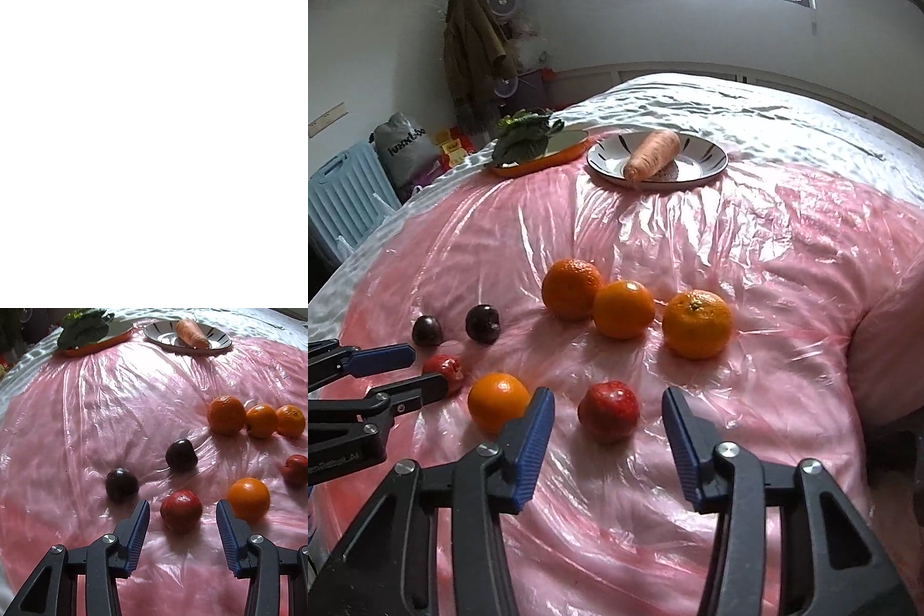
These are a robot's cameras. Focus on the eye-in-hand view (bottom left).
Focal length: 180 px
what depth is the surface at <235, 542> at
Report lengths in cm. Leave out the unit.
7.3
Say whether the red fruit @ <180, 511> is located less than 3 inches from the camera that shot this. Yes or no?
No.
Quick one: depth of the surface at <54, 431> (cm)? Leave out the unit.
17.5
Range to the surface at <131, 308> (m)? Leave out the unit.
0.455
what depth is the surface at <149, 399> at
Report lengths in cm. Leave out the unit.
19.6
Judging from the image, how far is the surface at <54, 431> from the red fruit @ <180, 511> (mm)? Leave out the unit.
154
